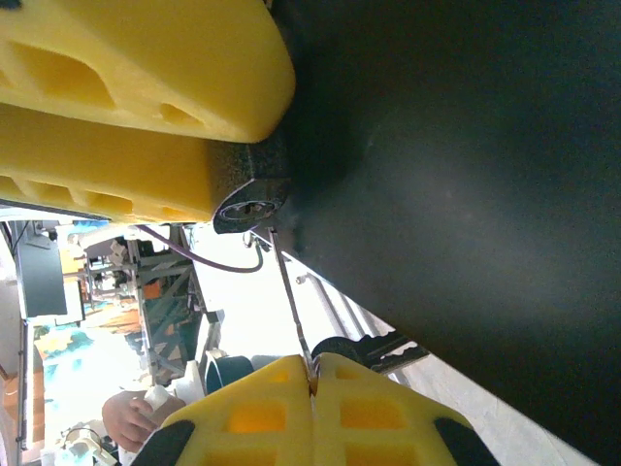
When the surface at 516,205 and the surface at 308,150 are compared by distance to the camera, the closer is the surface at 516,205.
The camera's distance to the surface at 308,114 is greater than its distance to the surface at 48,17 by 3 centimeters.
The round keyhole at 248,207 is at a depth of 8 centimeters.
In camera coordinates, the surface at 504,427 has a depth of 25 centimeters.
The depth of the surface at 156,180 is 9 centimeters.
The distance between the camera and the surface at 16,425 comes out to 288 centimeters.
